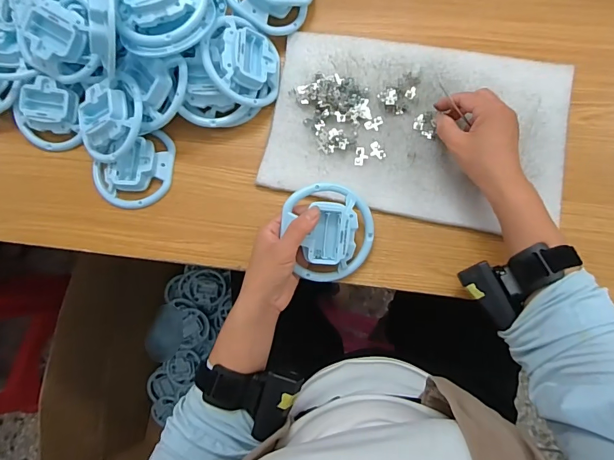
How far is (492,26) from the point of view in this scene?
47.4 cm

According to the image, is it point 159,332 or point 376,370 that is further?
point 159,332

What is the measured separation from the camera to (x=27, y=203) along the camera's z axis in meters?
0.506

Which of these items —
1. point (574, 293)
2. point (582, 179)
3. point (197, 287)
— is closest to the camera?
point (574, 293)

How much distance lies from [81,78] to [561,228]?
1.902ft

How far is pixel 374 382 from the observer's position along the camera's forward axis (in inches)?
17.27

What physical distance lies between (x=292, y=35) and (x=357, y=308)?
2.576ft

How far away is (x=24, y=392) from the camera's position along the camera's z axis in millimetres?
1029

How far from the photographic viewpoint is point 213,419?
0.368 m

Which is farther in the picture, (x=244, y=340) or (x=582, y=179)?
(x=582, y=179)

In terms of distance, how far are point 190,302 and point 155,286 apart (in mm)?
108

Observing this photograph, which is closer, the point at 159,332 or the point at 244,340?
the point at 244,340

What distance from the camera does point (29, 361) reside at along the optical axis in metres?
1.029

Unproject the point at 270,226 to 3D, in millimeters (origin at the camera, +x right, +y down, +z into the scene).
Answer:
(-37, -4, 409)

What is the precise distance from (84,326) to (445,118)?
872mm

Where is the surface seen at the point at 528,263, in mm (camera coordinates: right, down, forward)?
(200, 30, 346)

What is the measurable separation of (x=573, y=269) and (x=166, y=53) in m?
0.444

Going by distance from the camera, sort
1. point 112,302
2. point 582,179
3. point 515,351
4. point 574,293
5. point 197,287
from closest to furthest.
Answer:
point 574,293 → point 515,351 → point 582,179 → point 112,302 → point 197,287

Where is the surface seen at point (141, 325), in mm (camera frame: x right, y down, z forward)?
(-441, 256, 1065)

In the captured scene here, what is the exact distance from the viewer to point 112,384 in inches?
38.67

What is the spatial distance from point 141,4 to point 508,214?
16.34 inches

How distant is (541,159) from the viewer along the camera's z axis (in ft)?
1.407

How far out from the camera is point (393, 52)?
0.469 metres
